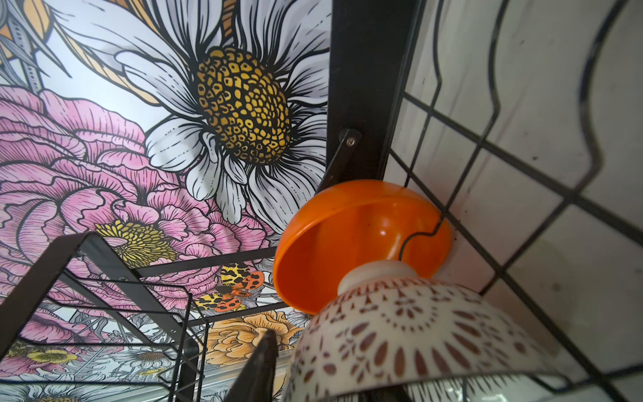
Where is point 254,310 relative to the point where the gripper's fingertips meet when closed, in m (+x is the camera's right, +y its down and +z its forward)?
(-0.113, 0.119, 0.327)

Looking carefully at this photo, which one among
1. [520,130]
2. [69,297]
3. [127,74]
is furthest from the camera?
[69,297]

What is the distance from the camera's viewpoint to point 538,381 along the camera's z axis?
8.4 cm

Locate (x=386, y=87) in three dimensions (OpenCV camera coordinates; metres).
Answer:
(0.045, -0.073, 0.141)

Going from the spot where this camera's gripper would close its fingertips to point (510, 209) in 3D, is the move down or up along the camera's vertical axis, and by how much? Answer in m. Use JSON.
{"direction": "up", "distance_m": 0.052}

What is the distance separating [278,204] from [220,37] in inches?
6.66

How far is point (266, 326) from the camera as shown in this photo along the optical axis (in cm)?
51.7

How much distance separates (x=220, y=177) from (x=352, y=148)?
0.160 meters

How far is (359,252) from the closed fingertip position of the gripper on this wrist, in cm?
8.9

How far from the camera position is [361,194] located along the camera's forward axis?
114mm

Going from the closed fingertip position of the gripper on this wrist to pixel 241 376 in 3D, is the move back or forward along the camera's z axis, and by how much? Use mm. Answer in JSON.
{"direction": "back", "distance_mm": 26}

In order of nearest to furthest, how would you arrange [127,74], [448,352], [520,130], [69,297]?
[448,352] → [520,130] → [127,74] → [69,297]

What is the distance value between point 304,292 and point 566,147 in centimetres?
14.7

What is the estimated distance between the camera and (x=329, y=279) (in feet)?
0.571

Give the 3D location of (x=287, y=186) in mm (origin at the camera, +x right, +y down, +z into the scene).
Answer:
(-34, -30, 277)

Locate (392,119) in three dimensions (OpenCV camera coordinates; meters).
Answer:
(0.053, -0.060, 0.153)

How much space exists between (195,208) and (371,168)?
21.1 centimetres

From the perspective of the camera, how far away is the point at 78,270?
0.964ft

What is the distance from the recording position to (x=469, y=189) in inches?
4.19

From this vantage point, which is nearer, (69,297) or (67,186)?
(67,186)

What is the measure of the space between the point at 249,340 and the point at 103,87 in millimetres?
530

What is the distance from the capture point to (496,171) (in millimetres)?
92

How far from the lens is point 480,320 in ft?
0.232

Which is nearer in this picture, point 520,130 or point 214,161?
point 520,130

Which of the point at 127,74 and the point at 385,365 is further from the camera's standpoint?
the point at 127,74

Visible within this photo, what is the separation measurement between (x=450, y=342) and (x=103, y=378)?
2.464 ft

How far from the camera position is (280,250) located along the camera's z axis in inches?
4.97
